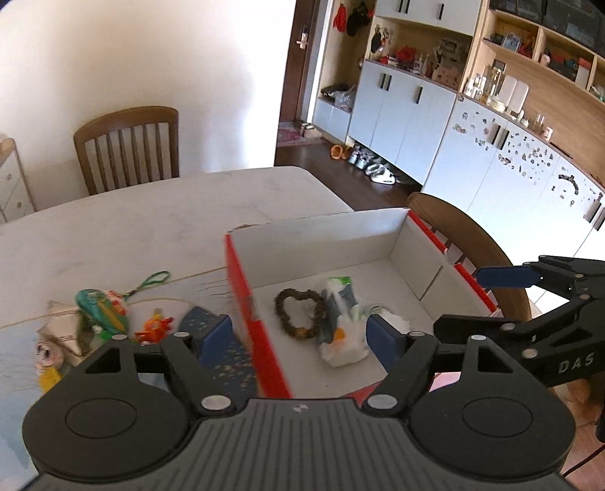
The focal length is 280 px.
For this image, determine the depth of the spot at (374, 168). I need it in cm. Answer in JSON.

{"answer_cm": 232.3}

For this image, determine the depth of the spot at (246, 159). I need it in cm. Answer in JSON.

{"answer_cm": 138.5}

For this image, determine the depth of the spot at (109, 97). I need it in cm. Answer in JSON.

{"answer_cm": 81.5}

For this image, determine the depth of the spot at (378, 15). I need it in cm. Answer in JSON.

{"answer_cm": 171.0}

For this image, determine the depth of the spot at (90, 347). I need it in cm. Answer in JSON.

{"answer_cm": 27.4}

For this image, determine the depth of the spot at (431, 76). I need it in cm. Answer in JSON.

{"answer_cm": 179.9}

